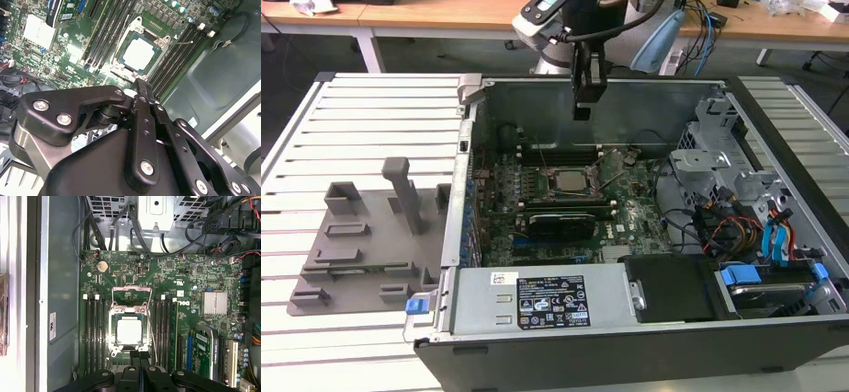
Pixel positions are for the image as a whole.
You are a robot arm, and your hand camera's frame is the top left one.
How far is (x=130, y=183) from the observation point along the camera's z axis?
5.9 centimetres

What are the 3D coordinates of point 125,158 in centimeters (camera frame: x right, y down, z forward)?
(-0.2, 2.7, 7.0)

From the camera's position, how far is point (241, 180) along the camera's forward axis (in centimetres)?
8.7

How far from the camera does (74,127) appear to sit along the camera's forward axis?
0.07 metres

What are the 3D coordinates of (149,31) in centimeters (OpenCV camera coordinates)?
(3.2, -10.7, 26.4)

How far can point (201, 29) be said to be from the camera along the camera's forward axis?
246 mm

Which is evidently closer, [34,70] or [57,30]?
[57,30]

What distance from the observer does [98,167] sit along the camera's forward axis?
0.06m

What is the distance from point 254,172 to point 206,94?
0.20 metres

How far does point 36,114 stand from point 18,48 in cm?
29.2

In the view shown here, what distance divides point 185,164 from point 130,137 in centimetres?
2.8

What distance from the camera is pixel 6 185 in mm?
499

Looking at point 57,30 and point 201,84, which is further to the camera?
point 57,30

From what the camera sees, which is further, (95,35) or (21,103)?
(95,35)

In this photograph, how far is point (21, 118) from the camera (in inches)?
2.58

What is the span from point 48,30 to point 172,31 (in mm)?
202

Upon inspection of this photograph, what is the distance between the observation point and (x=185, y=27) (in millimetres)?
262
